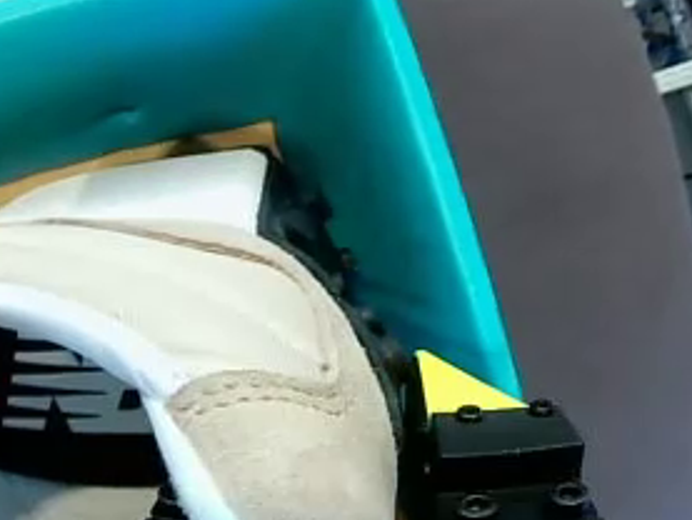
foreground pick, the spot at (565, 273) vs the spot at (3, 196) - The spot at (3, 196)
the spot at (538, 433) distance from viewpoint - 82 mm
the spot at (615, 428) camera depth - 351 mm
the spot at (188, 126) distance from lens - 222 mm
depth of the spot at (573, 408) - 337 mm
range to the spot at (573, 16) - 336 mm
